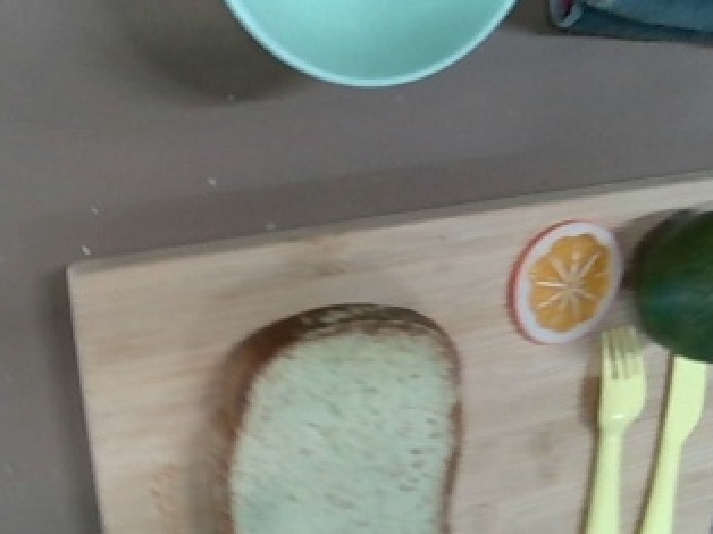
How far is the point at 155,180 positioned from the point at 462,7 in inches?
5.01

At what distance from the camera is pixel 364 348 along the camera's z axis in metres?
0.353

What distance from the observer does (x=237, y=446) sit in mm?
345

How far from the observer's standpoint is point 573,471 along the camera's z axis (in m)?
0.447

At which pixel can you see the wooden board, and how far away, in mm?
(403, 478), 385 mm

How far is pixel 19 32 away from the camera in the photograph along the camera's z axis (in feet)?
0.957

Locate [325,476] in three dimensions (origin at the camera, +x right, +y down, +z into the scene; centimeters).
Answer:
(-1.3, 8.8, 36.9)

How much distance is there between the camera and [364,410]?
0.364 m

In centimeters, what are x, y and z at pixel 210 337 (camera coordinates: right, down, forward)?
(-5.8, 2.8, 34.4)

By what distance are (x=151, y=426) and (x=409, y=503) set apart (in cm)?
12.2

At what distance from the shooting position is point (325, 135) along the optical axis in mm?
350

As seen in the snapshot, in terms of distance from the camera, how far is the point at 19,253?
0.315 metres

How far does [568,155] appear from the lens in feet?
1.314

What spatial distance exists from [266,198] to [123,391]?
94mm

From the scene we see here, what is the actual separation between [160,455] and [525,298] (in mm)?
171

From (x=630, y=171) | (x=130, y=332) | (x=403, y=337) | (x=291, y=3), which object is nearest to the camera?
(x=291, y=3)

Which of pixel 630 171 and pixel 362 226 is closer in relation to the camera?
pixel 362 226

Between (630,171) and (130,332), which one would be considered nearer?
(130,332)
